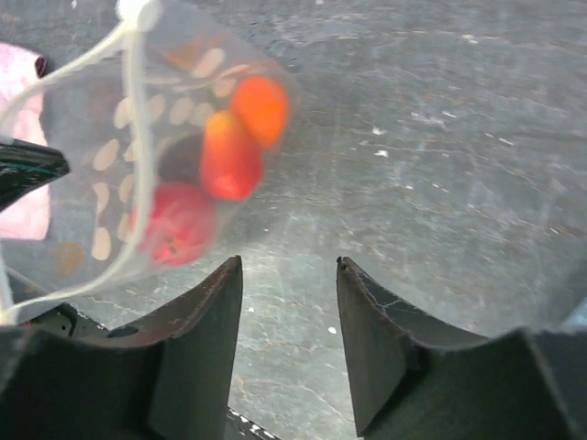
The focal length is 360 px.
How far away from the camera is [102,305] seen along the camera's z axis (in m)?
0.473

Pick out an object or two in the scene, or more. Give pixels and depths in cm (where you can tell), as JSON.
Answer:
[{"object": "orange fruit", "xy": [261, 105], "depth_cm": 34.6}, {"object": "round red fruit", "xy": [178, 222]}]

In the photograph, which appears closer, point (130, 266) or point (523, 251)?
point (523, 251)

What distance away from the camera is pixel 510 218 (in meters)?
0.356

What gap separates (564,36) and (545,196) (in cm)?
15.4

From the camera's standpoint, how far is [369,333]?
0.091 m

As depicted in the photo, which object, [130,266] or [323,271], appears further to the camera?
[130,266]

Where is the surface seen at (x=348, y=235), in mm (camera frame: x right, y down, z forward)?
(60, 15, 395)

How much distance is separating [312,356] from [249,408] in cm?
10.5

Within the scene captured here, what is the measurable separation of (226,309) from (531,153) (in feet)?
1.190

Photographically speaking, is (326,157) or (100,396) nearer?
(100,396)

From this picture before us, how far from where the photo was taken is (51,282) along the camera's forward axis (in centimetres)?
49.2

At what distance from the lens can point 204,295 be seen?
3.96 inches

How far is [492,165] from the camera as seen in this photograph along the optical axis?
1.176 ft

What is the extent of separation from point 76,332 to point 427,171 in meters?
0.491

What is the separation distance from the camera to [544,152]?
347 mm

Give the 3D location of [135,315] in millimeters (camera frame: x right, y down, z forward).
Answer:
(-205, 123, 462)

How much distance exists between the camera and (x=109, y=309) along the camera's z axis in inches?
18.53
